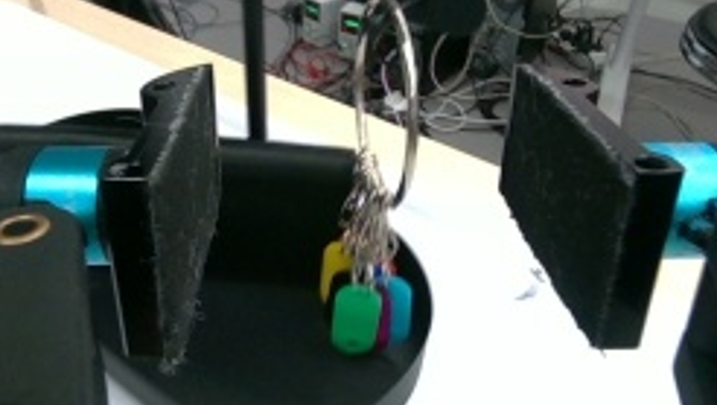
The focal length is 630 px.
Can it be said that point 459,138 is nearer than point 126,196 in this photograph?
No

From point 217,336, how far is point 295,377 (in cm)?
4.8

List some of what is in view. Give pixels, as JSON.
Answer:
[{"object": "key ring", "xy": [383, 112]}]

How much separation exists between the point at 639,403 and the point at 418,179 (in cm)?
19.1

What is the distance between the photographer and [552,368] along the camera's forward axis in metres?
0.336

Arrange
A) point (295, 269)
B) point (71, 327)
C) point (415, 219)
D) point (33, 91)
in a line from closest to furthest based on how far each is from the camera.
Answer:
point (71, 327) → point (295, 269) → point (415, 219) → point (33, 91)

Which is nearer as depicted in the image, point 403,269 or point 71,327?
point 71,327

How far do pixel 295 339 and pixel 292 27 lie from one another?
5.724 ft

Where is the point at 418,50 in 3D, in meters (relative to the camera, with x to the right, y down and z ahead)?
(0.158, -0.409, 1.693)

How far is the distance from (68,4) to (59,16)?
29mm

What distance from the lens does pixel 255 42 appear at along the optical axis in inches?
12.68

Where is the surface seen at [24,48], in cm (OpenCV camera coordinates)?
(-31.2, -14.4, 55.8)

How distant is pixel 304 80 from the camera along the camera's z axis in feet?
5.749

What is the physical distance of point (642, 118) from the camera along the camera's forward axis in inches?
67.16

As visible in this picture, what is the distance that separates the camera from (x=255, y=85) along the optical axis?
341mm

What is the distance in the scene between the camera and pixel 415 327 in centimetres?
32.5

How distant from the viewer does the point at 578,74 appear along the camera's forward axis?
1.896 m

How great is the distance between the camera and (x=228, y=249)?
343 millimetres
